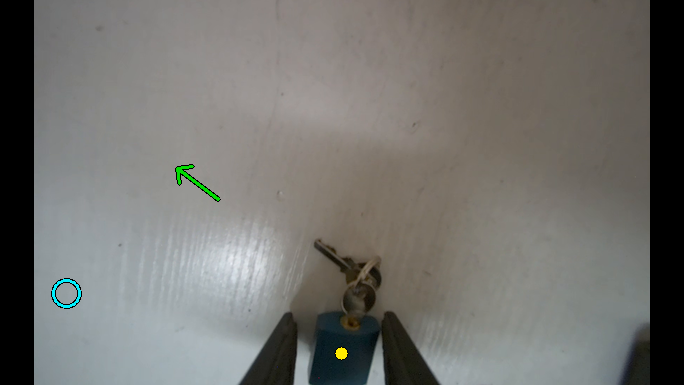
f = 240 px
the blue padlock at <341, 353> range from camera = 3.6 inches
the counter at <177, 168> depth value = 3.3 inches
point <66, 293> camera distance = 3.5 inches
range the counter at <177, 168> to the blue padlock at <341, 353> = 3.4 inches
